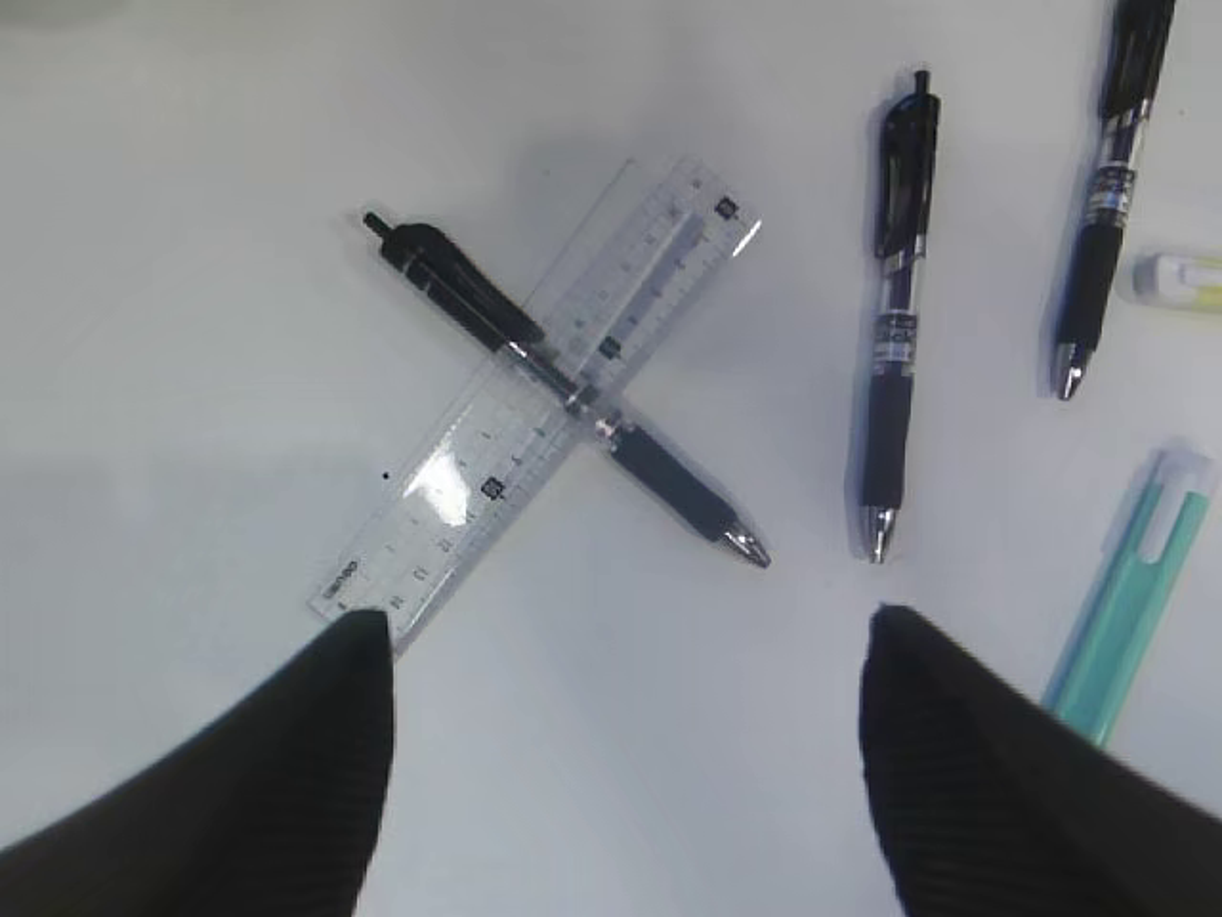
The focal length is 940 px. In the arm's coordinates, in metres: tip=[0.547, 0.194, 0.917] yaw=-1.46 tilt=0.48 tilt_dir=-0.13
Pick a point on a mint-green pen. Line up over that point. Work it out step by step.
Mint-green pen: pixel (1089, 696)
Where the gripper would land: (559, 589)
Error right in the picture ≈ 0.152 m
Error up in the picture ≈ -0.029 m
Picture right, in the arm's axes = (cos(yaw), sin(yaw)) = (cos(-1.46), sin(-1.46)) = (0.111, -0.994)
Picture up, in the arm's axes = (-sin(yaw), cos(yaw)) = (0.994, 0.111)
Move = error right · picture right + error up · picture up = 0.152 · (0.111, -0.994) + (-0.029) · (0.994, 0.111) = (-0.012, -0.154) m
New position = tip + move = (0.547, 0.194) + (-0.012, -0.154) = (0.535, 0.040) m
Length of the move = √((-0.012)² + (-0.154)²) = 0.154 m
Already lined up (within 0.02 m)? 0.154 ≥ 0.02, so no
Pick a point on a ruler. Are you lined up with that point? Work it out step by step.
Ruler: pixel (506, 434)
Where the gripper would land: (559, 589)
Error right in the picture ≈ -0.015 m
Error up in the picture ≈ 0.042 m
Picture right, in the arm's axes = (cos(yaw), sin(yaw)) = (cos(-1.46), sin(-1.46)) = (0.111, -0.994)
Picture up, in the arm's axes = (-sin(yaw), cos(yaw)) = (0.994, 0.111)
Move = error right · picture right + error up · picture up = -0.015 · (0.111, -0.994) + 0.042 · (0.994, 0.111) = (0.040, 0.020) m
New position = tip + move = (0.547, 0.194) + (0.040, 0.020) = (0.587, 0.214) m
Length of the move = √(0.040² + 0.020²) = 0.045 m
Lined up (within 0.02 m)? 0.045 ≥ 0.02, so no
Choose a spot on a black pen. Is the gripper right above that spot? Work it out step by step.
Black pen: pixel (909, 128)
Where the gripper would land: (559, 589)
Error right in the picture ≈ 0.102 m
Error up in the picture ≈ 0.136 m
Picture right, in the arm's axes = (cos(yaw), sin(yaw)) = (cos(-1.46), sin(-1.46)) = (0.111, -0.994)
Picture up, in the arm's axes = (-sin(yaw), cos(yaw)) = (0.994, 0.111)
Move = error right · picture right + error up · picture up = 0.102 · (0.111, -0.994) + 0.136 · (0.994, 0.111) = (0.147, -0.086) m
New position = tip + move = (0.547, 0.194) + (0.147, -0.086) = (0.694, 0.108) m
Length of the move = √(0.147² + (-0.086)²) = 0.170 m
Lined up (within 0.02 m)? 0.170 ≥ 0.02, so no
